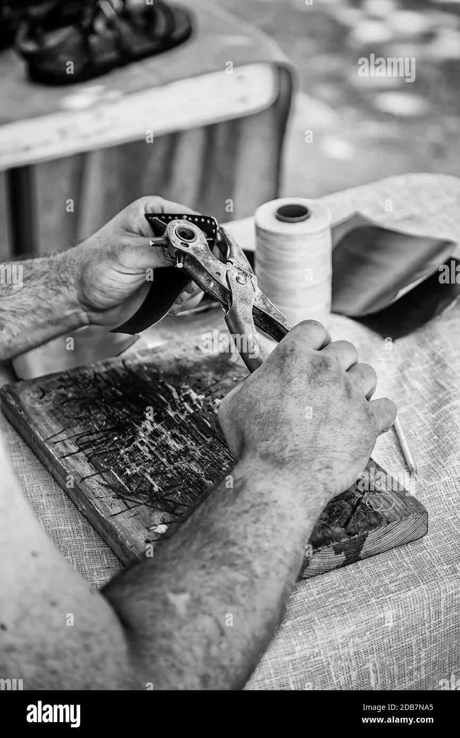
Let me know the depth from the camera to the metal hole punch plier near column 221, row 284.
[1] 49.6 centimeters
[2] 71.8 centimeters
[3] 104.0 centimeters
3

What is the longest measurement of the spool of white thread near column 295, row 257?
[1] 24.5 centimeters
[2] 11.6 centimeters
2

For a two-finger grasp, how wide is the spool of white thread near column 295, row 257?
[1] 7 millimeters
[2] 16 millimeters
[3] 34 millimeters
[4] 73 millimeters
4

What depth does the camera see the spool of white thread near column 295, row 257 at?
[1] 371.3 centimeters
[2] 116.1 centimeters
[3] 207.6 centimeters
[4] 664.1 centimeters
2

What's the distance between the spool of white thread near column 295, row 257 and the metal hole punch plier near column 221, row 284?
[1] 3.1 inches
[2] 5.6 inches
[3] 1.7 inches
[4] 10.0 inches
2

